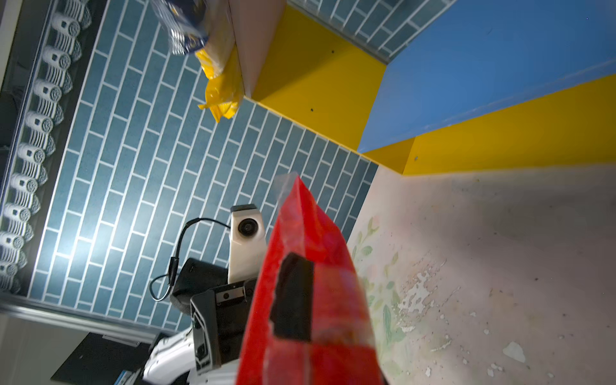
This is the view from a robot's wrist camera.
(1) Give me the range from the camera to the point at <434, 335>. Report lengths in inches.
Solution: It's 13.2 in away.
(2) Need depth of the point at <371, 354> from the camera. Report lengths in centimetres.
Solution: 7.7 cm or so.
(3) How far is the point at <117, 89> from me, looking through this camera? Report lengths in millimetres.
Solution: Somewhere near 574 mm.
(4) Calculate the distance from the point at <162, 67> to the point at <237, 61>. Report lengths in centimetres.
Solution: It's about 43.8 cm.
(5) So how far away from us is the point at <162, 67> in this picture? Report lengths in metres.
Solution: Estimated at 0.585 m.
